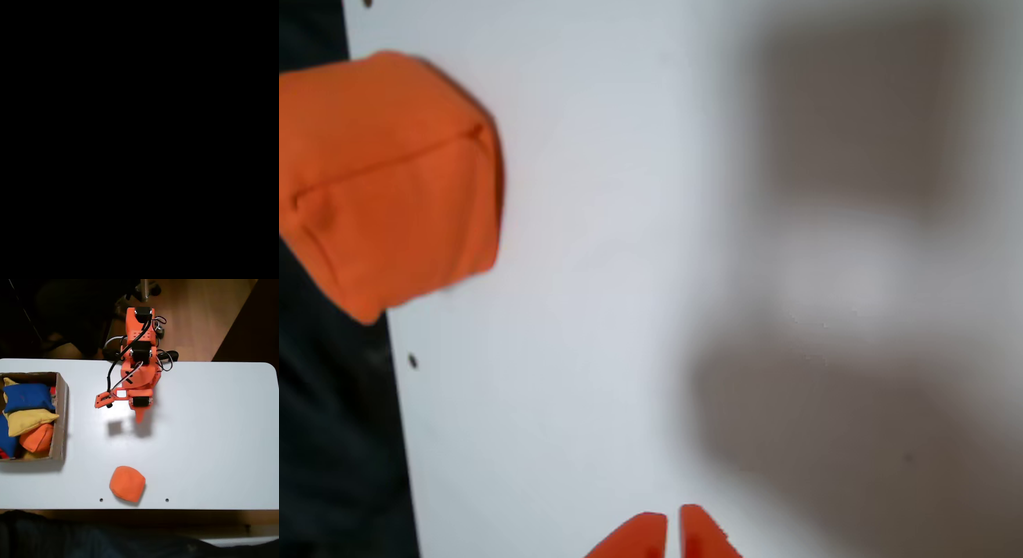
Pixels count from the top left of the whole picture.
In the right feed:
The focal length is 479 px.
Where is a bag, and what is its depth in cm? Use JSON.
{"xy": [372, 174], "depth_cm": 12.5}
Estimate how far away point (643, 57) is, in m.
0.107
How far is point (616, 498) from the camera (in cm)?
15.8
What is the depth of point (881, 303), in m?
0.094
